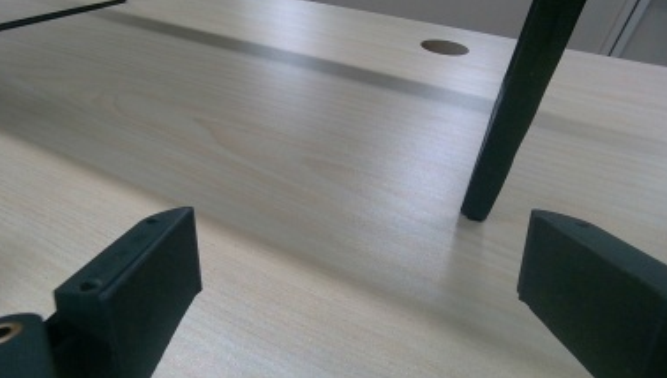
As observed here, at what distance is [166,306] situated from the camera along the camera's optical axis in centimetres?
7.7

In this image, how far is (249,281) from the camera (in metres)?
0.200

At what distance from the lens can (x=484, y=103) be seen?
394mm

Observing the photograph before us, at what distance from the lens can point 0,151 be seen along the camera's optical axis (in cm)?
27.1

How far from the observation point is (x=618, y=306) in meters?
0.072

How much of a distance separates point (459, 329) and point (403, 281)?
1.45 inches

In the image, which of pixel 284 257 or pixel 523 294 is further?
pixel 284 257

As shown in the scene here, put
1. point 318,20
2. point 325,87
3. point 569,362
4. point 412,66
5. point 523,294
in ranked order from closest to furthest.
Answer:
1. point 523,294
2. point 569,362
3. point 325,87
4. point 412,66
5. point 318,20

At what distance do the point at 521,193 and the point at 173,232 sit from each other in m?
0.262

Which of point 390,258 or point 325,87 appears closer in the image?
point 390,258

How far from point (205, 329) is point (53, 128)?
0.236 meters

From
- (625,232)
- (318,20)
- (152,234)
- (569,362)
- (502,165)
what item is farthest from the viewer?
(318,20)

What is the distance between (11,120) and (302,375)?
317mm

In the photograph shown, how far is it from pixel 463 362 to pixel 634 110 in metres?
0.379

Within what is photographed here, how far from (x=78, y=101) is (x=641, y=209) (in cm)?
46.1

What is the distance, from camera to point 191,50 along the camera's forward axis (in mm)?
447

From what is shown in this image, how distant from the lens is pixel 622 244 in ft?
0.262

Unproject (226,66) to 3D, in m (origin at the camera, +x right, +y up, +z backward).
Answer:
(-0.117, 0.134, -0.419)

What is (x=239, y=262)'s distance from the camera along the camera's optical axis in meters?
0.210

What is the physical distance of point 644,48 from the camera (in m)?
1.401

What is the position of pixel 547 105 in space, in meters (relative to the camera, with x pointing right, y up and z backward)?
(0.219, 0.086, -0.400)

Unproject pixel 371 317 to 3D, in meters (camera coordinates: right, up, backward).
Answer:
(0.019, -0.064, -0.190)

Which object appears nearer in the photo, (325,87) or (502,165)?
(502,165)
